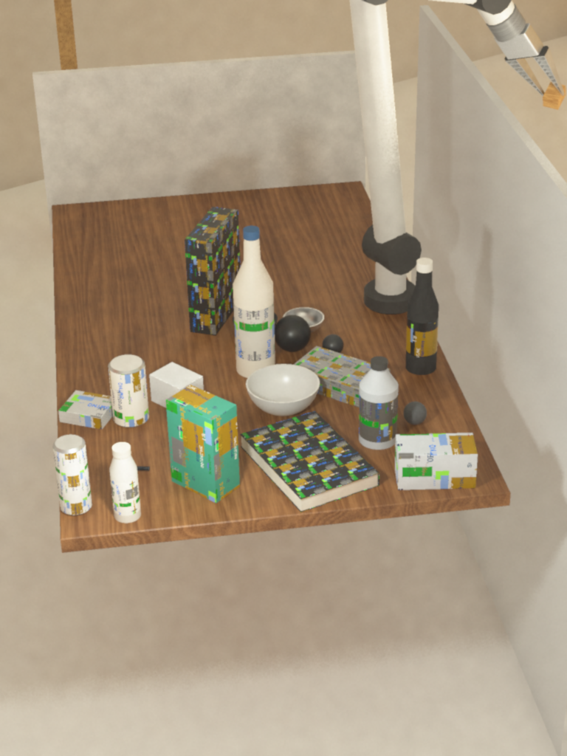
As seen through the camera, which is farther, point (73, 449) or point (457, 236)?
point (457, 236)

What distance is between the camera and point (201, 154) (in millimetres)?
3472

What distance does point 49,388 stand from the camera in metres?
4.013

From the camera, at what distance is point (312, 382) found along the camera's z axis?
269.6 centimetres

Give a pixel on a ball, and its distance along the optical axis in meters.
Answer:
(333, 343), 2.822 meters

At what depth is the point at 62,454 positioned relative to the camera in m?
2.349

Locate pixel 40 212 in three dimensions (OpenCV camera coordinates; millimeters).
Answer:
(-847, -577, 5006)

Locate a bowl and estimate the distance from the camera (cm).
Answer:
(283,388), 272.6 cm

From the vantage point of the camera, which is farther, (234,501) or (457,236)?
(457,236)

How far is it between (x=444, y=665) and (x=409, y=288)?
80.0 cm

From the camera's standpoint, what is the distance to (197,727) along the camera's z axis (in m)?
2.900

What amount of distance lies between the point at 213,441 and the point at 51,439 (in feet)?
4.944

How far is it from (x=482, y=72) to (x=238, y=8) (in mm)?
1238

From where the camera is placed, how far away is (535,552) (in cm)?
283.8

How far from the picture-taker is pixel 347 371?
8.924 ft

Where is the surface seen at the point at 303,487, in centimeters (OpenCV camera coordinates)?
(3.4, 18.5, 242.8)

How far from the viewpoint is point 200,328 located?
2.929 meters

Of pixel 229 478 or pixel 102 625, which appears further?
pixel 102 625

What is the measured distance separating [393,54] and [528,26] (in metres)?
3.125
